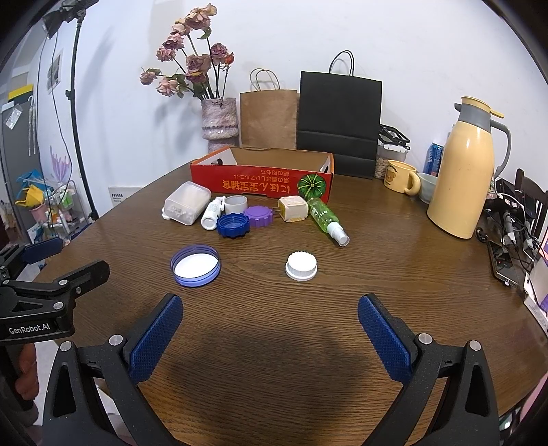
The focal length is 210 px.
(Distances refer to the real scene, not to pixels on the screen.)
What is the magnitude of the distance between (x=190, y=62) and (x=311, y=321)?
2.226 ft

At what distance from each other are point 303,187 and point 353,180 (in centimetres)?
24.7

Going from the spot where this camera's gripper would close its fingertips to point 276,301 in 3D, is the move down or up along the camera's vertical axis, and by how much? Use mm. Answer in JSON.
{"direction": "down", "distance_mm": 40}

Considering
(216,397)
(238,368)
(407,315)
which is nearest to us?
(216,397)

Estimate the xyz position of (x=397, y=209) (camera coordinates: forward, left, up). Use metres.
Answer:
(0.427, -0.295, 0.053)

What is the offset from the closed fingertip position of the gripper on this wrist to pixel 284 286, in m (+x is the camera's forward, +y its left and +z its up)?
(0.115, -0.014, -0.028)

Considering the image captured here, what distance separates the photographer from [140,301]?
0.212m

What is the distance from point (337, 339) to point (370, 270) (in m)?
0.120

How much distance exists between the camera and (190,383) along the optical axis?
0.461 feet

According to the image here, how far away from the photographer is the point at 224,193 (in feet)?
1.553

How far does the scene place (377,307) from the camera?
3.45 inches

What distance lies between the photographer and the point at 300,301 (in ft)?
0.742

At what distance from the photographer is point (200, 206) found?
0.362 m

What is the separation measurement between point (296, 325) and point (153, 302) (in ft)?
0.550

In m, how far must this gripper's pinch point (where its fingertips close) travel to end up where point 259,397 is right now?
0.101

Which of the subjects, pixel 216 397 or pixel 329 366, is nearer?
pixel 216 397

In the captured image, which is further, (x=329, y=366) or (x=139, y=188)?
(x=139, y=188)

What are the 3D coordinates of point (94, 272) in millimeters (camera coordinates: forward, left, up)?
(112, 130, -30)

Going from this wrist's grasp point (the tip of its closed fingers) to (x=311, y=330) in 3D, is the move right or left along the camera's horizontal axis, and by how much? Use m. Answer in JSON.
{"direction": "right", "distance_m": 0.040}

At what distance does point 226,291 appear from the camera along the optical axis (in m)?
0.236

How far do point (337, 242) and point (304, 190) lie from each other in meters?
0.149

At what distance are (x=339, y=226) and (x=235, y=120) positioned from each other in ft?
1.803

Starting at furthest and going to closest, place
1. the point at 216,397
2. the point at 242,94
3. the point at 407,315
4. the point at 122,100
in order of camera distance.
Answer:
the point at 122,100 > the point at 242,94 > the point at 407,315 > the point at 216,397

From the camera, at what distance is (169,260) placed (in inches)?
10.91

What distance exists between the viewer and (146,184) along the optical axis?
960 millimetres

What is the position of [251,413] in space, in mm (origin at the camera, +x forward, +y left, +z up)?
(123, 16, -146)

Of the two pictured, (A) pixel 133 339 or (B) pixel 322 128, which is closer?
(A) pixel 133 339
